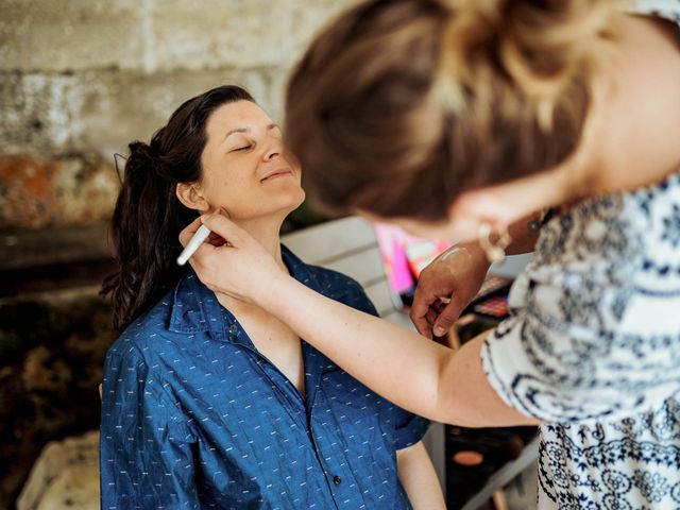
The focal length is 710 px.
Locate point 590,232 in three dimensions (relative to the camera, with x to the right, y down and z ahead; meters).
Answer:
(0.29, -0.03, 0.81)

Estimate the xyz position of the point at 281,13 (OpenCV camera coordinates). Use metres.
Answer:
(-0.24, -0.98, 2.85)

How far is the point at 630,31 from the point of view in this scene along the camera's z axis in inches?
31.7

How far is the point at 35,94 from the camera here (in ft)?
8.07

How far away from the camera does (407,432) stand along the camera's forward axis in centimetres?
159

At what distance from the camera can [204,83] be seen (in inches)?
108

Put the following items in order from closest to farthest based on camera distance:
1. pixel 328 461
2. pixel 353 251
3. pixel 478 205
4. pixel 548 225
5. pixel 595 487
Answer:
pixel 478 205 → pixel 548 225 → pixel 595 487 → pixel 328 461 → pixel 353 251

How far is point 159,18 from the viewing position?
8.50ft

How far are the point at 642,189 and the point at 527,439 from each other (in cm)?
153

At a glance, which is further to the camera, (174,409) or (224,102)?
(224,102)

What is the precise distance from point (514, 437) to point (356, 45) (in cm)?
173

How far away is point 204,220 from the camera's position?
126 centimetres

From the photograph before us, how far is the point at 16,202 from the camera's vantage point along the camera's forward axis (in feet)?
8.02

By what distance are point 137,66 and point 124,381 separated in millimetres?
1643

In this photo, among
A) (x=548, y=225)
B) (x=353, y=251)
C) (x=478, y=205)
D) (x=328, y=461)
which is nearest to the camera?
(x=478, y=205)

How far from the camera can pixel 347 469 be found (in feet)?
4.66

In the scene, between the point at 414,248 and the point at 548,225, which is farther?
the point at 414,248

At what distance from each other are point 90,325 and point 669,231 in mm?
2217

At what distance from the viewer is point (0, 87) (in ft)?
7.89

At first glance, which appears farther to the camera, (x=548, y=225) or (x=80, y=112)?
(x=80, y=112)

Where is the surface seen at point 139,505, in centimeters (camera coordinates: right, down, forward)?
(-37, 46, 129)

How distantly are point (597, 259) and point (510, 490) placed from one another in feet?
7.14

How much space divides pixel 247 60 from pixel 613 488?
222 cm
